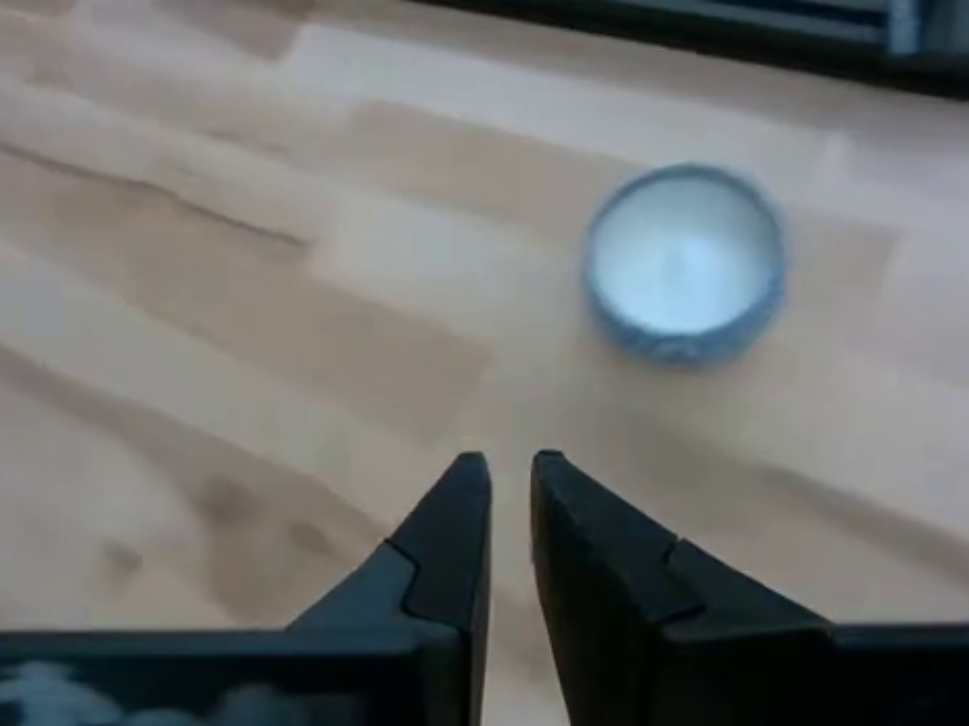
Prompt: How broad is the small round silver tealight (m)? No need to be exact.
Response: 0.06

